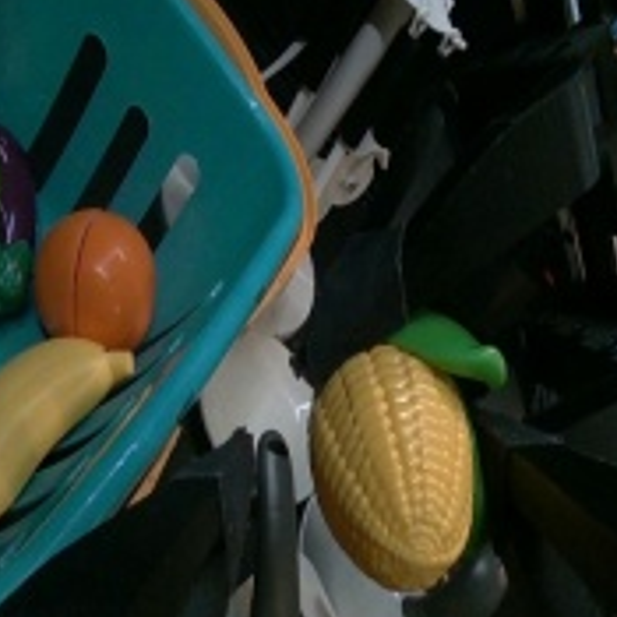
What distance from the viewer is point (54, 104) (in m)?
0.303

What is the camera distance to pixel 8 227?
27.7cm

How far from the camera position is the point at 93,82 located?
0.299 metres

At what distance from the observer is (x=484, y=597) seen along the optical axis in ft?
0.869

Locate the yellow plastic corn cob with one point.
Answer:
[393, 470]

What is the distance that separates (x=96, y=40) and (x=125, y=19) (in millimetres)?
18

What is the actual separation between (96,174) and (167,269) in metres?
0.055

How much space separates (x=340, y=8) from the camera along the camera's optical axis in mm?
328

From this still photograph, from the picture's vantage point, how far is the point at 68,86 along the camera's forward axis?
300 mm

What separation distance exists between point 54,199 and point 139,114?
2.59 inches

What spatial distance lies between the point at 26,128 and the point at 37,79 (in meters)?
0.022

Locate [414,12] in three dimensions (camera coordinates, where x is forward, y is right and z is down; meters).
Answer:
(0.309, 0.059, -0.122)

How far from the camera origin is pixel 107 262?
0.900ft

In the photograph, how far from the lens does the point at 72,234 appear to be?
0.894 ft

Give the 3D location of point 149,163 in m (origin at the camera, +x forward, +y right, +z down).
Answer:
(0.305, -0.084, -0.057)
